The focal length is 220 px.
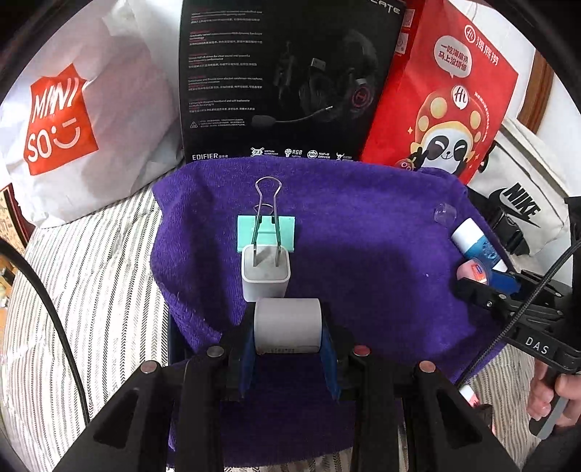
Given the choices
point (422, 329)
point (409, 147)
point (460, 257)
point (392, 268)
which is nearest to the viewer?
point (422, 329)

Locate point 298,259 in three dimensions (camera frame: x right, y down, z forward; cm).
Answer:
(0.8, 0.5, 16.2)

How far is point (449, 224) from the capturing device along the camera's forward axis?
0.211m

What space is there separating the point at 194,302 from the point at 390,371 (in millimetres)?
94

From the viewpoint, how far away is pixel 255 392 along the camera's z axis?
0.339 ft

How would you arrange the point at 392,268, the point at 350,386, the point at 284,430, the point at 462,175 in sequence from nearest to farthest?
the point at 350,386 < the point at 284,430 < the point at 392,268 < the point at 462,175

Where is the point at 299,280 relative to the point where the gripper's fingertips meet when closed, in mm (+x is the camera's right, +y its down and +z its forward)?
(9, -15, 21)

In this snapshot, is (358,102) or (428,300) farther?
(358,102)

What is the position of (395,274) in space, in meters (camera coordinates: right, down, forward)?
(0.089, 0.019, 0.166)

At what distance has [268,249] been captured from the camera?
0.129 metres

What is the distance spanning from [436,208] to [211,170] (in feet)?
0.846

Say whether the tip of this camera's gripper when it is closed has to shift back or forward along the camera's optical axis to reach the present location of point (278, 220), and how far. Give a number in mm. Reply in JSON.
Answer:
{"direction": "forward", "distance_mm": 23}

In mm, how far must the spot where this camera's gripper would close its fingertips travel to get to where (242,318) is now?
38

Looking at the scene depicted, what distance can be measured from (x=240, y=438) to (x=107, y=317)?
0.120m

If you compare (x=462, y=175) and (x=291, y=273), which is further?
(x=462, y=175)

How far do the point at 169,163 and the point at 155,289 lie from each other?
0.477ft

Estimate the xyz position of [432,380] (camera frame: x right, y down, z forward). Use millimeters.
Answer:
(49, 44, 54)

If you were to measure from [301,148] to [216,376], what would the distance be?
230 mm

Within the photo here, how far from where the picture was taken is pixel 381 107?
19.2 centimetres

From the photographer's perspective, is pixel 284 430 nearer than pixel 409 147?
Yes

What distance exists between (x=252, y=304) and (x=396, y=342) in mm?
103

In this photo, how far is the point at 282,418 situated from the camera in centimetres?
9.6

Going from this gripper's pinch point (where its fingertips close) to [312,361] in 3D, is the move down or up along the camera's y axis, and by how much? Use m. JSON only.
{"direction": "down", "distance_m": 0.030}

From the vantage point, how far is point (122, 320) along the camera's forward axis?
11.8cm

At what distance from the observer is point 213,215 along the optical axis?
0.165 meters

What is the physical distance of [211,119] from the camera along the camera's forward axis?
181 mm

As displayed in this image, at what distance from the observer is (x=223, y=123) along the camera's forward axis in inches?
7.40
